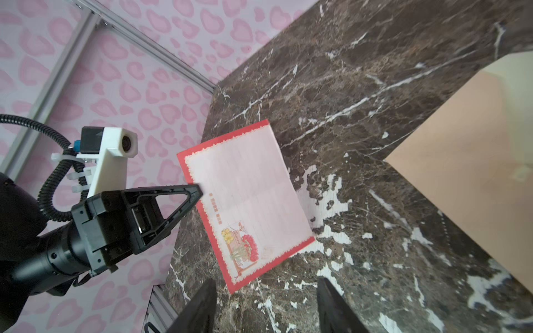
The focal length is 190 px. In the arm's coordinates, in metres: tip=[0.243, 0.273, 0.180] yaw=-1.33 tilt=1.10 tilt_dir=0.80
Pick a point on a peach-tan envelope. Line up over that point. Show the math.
Peach-tan envelope: pixel (476, 173)
Going straight down, the gripper lands at: (377, 259)
Offset right in the picture ~ 0.098 m
Offset up in the picture ~ 0.067 m
Picture right, in the arm's axes = (cos(yaw), sin(yaw)) = (cos(-1.33), sin(-1.33)) = (0.238, -0.971)
Picture up, in the arm's axes = (-sin(yaw), cos(yaw)) = (0.971, 0.238)
Move = offset right * picture right + offset up * picture up = 0.098 * (0.238, -0.971) + 0.067 * (0.971, 0.238) = (0.088, -0.079) m
Goal = tip + move = (0.243, 0.273) + (0.088, -0.079) = (0.331, 0.194) m
Distance to move = sqrt(0.088**2 + (-0.079)**2) = 0.118 m
Lined up to begin with (within 0.02 m)? 0.118 >= 0.02, so no
